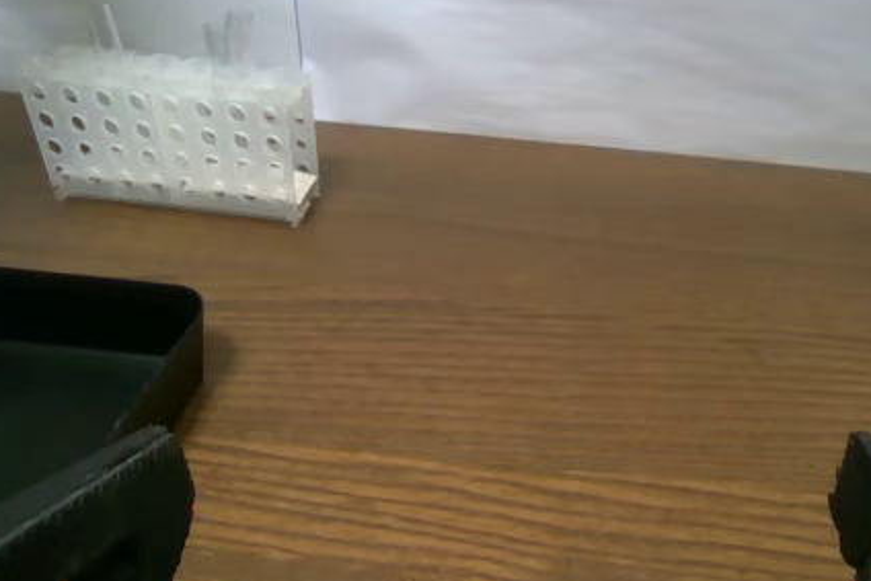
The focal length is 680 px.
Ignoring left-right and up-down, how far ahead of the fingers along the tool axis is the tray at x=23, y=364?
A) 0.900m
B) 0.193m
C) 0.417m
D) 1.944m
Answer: B
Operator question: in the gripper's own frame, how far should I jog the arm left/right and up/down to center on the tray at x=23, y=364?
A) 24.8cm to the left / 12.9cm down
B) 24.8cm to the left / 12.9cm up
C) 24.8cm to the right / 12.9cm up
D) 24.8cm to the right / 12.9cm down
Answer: A
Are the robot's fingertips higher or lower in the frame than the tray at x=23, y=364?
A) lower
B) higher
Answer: A
